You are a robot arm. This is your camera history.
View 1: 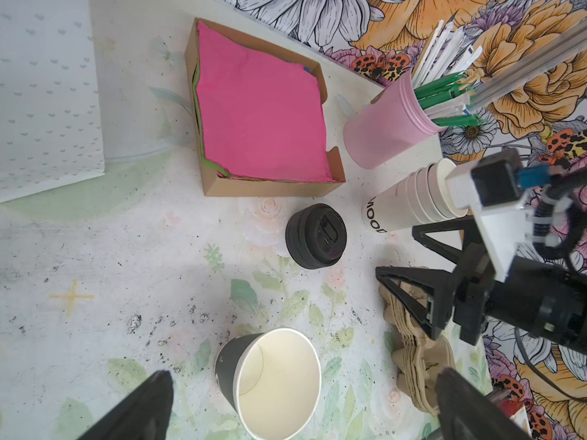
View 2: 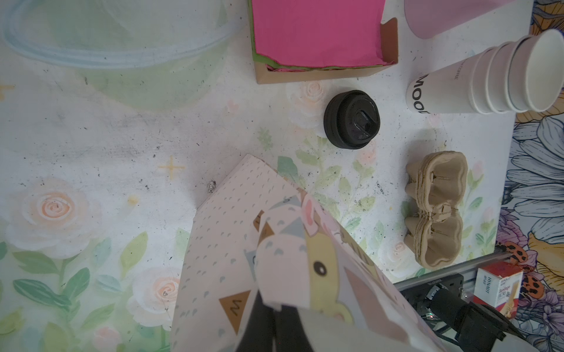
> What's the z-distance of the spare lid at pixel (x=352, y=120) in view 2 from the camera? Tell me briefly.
Looks like 0.310m.
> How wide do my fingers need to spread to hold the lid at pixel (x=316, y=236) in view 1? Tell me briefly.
0.096m, roughly.
